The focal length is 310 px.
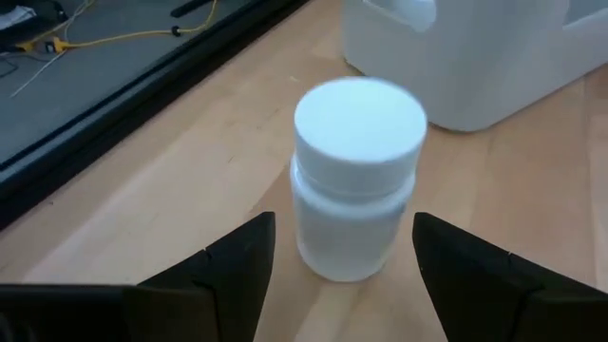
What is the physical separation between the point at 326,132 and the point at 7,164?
161mm

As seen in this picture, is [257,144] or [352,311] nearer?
[352,311]

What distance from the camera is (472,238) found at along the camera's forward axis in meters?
0.08

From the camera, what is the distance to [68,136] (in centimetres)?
15.8

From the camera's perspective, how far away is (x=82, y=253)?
0.13 m

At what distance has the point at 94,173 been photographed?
0.16 meters

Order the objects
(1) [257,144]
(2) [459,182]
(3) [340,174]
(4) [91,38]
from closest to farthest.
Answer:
1. (3) [340,174]
2. (2) [459,182]
3. (1) [257,144]
4. (4) [91,38]

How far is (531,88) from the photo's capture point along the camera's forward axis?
0.16 m

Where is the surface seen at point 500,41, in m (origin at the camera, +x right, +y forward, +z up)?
(0.084, 0.132, 0.058)

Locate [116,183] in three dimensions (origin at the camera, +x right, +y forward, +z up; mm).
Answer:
(-98, 157, -5)

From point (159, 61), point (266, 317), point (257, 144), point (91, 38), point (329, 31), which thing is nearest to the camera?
point (266, 317)

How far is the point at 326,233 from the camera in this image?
0.321 ft

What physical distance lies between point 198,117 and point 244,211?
0.08 meters

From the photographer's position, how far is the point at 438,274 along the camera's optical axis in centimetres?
8.7

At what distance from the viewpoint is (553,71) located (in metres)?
0.16

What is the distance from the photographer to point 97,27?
2.20 meters

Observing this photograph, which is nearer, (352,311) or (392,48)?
(352,311)

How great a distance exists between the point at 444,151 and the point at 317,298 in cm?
10.5

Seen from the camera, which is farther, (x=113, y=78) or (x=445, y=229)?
(x=113, y=78)

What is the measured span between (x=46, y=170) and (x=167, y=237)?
7.6cm

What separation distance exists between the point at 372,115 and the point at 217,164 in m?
0.11

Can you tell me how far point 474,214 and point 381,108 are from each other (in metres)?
0.09

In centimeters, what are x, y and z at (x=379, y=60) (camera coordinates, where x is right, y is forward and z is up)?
(4.6, 19.3, 7.2)
